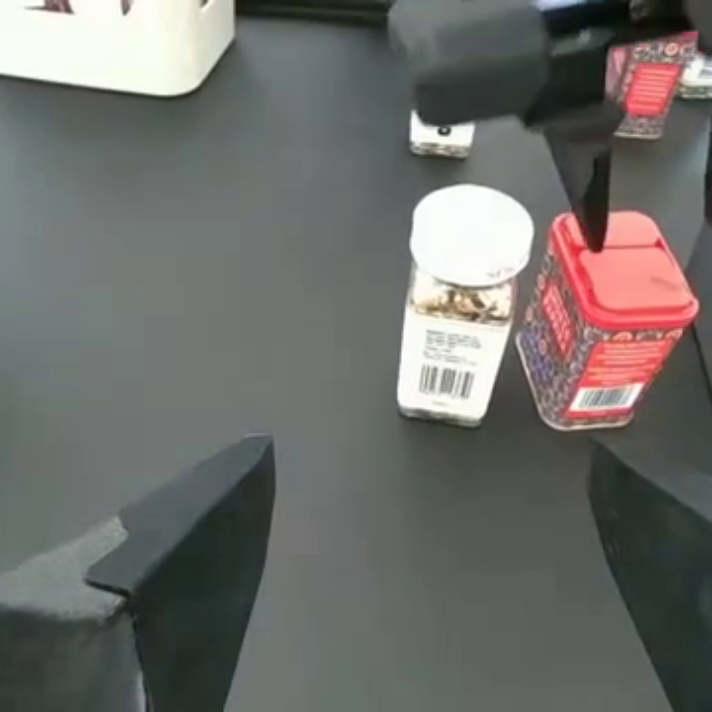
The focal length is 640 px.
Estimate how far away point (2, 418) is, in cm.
30.2
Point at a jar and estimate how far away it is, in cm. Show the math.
Location: (473, 226)
Edges: (408, 295), (513, 313)
Apparent span = sqrt((513 - 408)**2 + (313 - 295)**2) = 107 px
True span ~ 4.1 cm
Distance = focal length * true span / apparent span = 640 * 4.1 / 107 = 24.5 cm
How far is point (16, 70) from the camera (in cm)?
48.5
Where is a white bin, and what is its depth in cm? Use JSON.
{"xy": [149, 50], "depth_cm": 45.1}
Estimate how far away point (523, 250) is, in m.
0.23
